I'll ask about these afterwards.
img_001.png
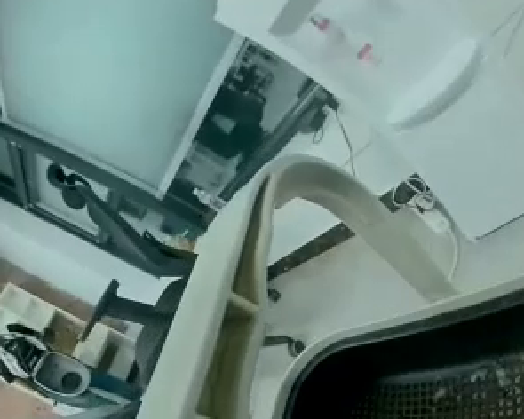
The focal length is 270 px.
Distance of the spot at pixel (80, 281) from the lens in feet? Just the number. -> 7.3
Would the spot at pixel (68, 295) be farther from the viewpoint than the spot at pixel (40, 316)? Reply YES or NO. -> YES
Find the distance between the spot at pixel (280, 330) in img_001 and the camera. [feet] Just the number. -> 4.0
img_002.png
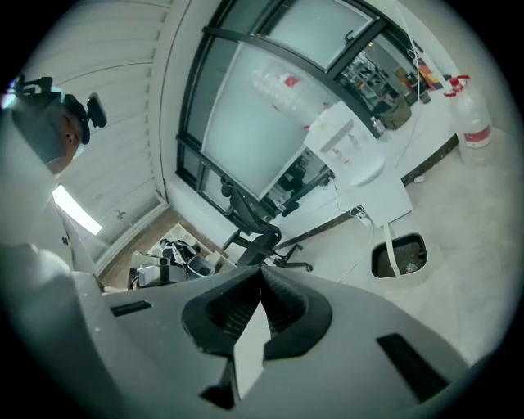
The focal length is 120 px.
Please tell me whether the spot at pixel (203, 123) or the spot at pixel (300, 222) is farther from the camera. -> spot at pixel (203, 123)
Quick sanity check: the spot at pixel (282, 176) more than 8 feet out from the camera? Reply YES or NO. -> NO
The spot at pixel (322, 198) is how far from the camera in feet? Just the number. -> 3.7
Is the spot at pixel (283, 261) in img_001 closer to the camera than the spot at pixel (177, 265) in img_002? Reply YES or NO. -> YES
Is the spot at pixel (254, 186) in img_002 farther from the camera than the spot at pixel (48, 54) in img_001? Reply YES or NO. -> YES
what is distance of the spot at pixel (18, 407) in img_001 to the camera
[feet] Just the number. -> 4.9
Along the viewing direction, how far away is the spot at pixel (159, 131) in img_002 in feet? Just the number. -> 4.9
